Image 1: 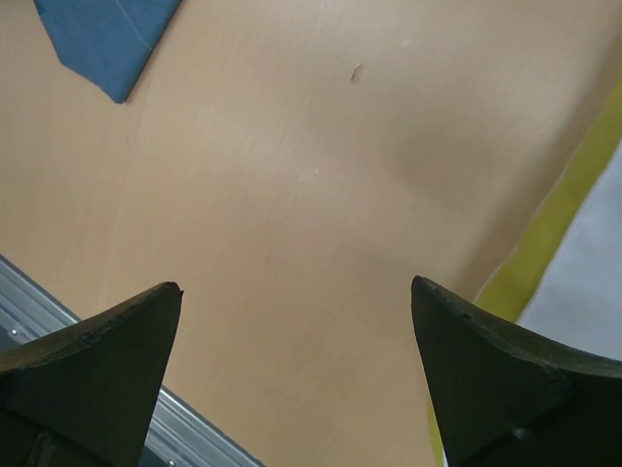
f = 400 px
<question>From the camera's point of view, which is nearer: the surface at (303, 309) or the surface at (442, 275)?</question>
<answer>surface at (442, 275)</answer>
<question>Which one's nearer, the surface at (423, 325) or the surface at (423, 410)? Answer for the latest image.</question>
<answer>surface at (423, 325)</answer>
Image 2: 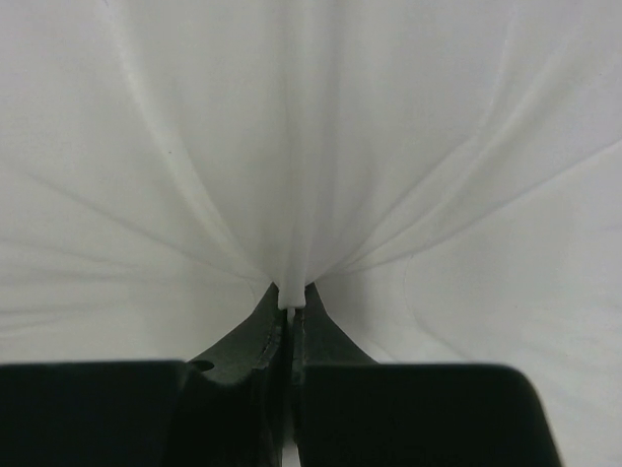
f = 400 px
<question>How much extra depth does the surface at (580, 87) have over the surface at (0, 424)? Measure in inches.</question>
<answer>4.4</answer>
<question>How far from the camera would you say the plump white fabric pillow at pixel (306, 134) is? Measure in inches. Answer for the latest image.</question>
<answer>5.6</answer>
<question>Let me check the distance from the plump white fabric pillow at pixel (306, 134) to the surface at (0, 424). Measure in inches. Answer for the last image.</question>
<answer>4.9</answer>
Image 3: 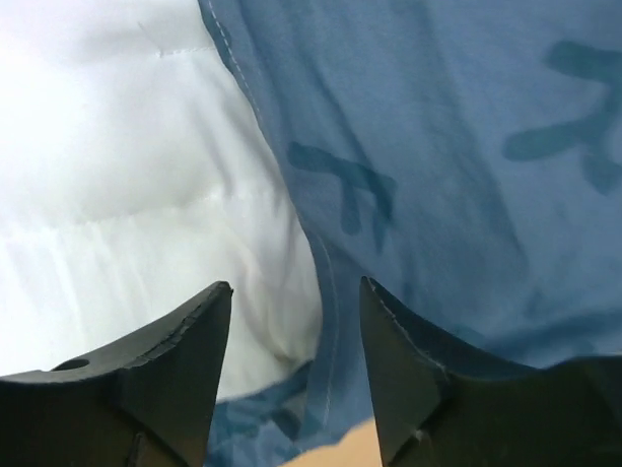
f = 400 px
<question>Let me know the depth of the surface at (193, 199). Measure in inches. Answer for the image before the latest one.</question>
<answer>5.9</answer>
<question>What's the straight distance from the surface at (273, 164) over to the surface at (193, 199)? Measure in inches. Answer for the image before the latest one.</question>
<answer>1.3</answer>
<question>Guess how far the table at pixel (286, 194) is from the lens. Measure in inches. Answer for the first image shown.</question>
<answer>11.0</answer>
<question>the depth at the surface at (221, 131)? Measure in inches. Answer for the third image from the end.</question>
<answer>11.2</answer>
